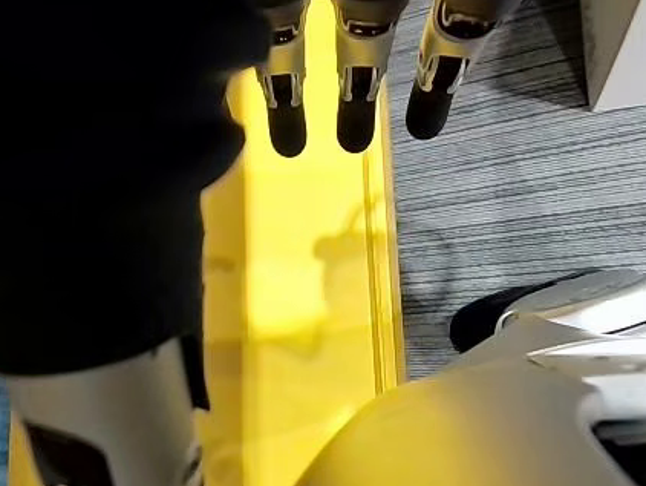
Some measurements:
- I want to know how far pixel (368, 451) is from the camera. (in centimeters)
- 9.0 cm
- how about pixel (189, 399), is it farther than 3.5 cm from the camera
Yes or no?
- yes
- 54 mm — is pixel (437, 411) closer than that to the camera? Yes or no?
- no
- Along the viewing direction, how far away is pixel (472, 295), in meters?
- 0.560 m
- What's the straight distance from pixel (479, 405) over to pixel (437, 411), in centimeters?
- 0.9 cm
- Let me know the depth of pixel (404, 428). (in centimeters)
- 9.4 cm
